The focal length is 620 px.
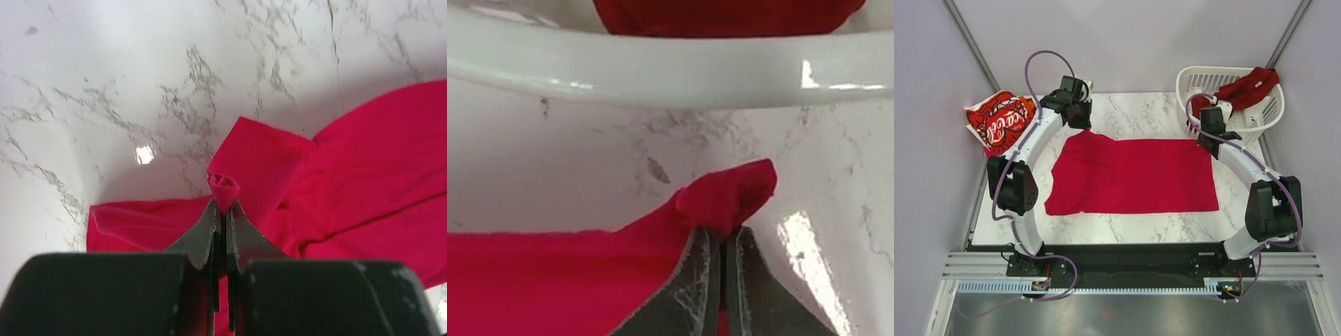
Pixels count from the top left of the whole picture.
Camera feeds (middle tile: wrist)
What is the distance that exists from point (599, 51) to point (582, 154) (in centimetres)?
16.8

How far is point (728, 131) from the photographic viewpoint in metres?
0.265

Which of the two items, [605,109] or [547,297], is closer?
[547,297]

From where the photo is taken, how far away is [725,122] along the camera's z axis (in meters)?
0.265

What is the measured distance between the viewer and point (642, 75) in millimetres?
104

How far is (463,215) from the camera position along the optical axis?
0.274 m

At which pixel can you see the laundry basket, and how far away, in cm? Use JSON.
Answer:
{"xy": [705, 68], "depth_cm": 10.3}

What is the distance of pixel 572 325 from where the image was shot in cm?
23.4

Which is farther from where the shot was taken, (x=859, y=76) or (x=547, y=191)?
(x=547, y=191)

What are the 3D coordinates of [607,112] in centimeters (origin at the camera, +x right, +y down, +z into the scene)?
(-2.6, -2.4, 26.9)

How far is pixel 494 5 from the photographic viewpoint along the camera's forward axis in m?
0.270

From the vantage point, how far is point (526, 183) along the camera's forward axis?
0.272 meters

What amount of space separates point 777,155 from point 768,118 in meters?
0.016

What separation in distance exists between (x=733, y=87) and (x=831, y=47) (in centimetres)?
1.8

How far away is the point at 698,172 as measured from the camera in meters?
0.266

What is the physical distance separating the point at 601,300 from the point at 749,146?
9.0 cm

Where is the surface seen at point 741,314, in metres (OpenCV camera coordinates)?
(0.011, 0.022, 0.092)

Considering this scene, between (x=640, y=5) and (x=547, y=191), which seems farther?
(x=547, y=191)
